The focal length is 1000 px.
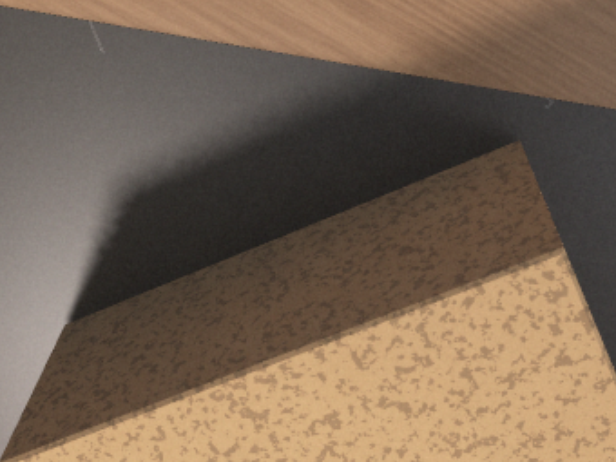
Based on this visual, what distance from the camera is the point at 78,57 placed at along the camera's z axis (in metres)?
0.213

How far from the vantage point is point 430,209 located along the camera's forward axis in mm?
208

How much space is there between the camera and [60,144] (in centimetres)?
22.2

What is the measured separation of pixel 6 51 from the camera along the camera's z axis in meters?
0.213

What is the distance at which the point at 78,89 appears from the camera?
0.216 m

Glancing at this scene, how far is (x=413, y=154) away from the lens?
0.220 metres

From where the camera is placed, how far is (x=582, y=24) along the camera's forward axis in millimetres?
206
